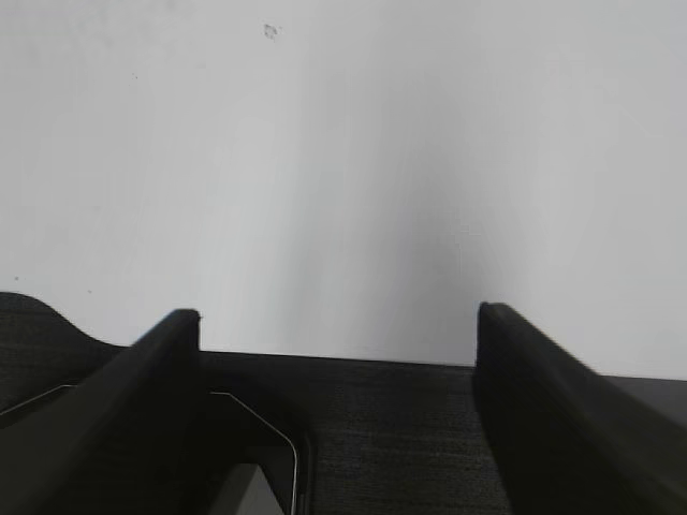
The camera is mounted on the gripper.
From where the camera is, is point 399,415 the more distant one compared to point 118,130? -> yep
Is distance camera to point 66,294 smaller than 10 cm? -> nope
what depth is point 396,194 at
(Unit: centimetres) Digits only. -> 28.9
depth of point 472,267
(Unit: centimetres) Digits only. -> 28.4
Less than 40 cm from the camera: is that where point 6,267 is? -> yep
